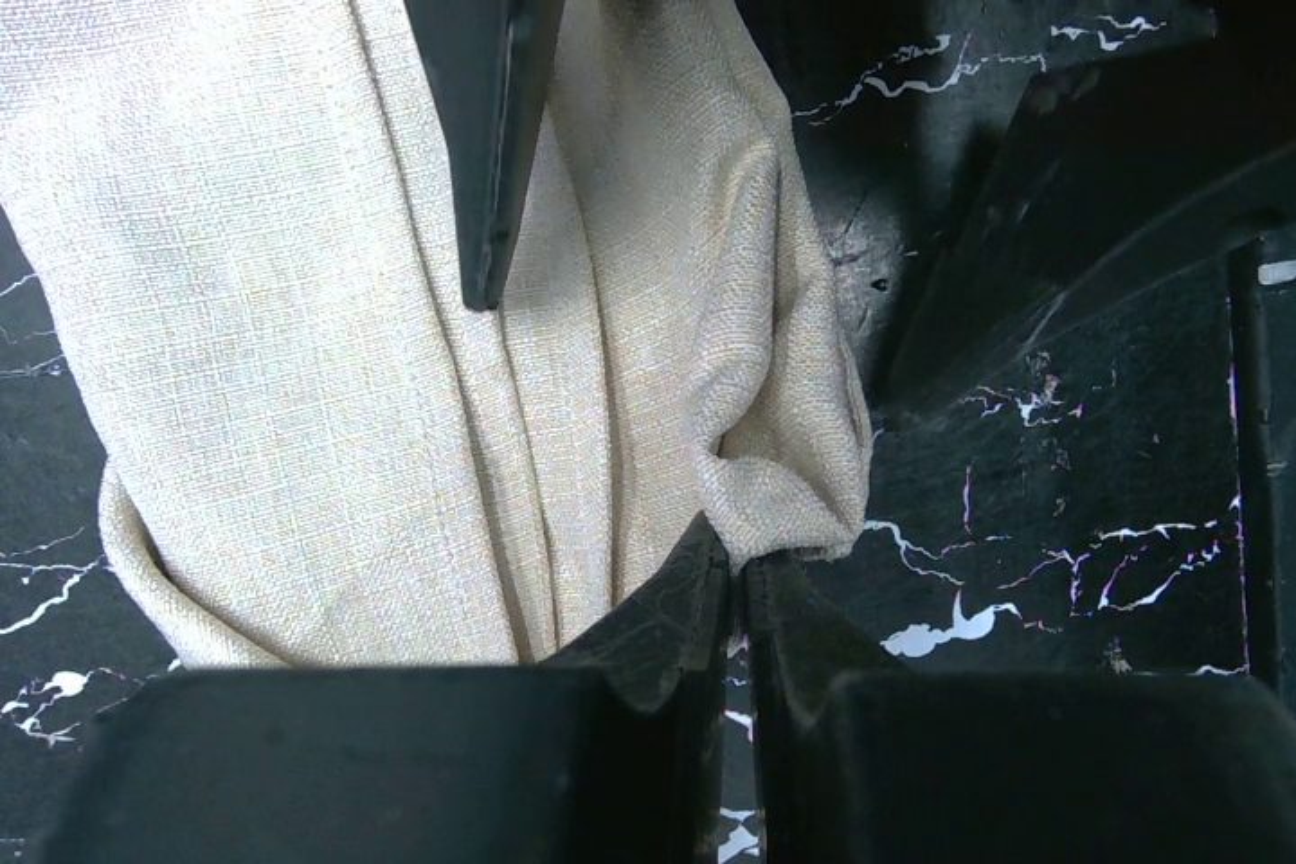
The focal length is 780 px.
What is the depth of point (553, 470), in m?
0.167
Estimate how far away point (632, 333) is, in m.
0.163
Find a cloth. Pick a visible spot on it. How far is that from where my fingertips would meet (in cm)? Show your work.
Where the fingertips would meet: at (736, 532), depth ≈ 14.9 cm
Cloth: at (416, 472), depth ≈ 15.9 cm
Forward = object depth - fingertip depth = 15.9 - 14.9 = 1.0 cm
Right of the fingertips ≈ -6.6 cm
Down from the fingertips ≈ -1.1 cm
Distance = √(forward² + right² + down²) = √(1.0² + (-6.6)² + (-1.1)²) = 6.8 cm
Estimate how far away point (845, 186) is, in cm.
17.6
